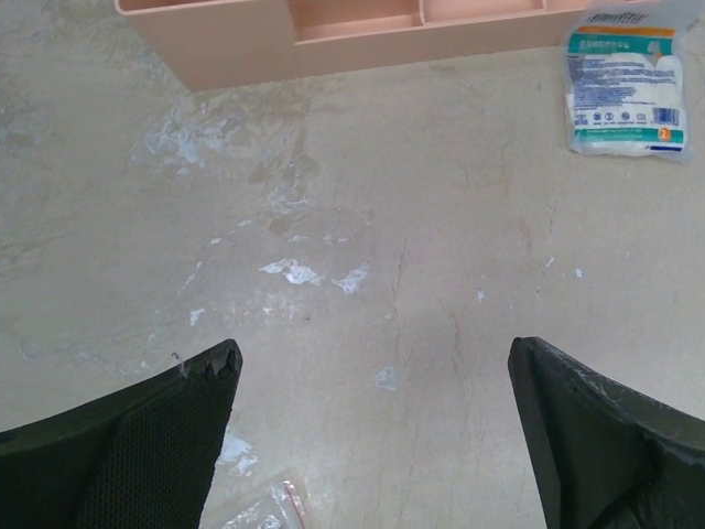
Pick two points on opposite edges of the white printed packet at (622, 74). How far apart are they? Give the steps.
Real size ≈ 8.6 cm
Edges: (566, 70), (682, 80)
Size in the image = √((682 - 566)² + (80 - 70)²) = 116 px
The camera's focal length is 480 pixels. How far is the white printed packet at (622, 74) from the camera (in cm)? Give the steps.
Distance = focal length × real size / size in the image = 480 × 8.6 / 116 = 35.6 cm
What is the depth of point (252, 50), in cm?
29.0
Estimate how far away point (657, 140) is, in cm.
32.8
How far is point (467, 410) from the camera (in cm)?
31.9
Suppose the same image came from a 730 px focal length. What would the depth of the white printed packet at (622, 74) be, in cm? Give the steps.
Distance = focal length × real size / size in the image = 730 × 8.6 / 116 = 54.1 cm
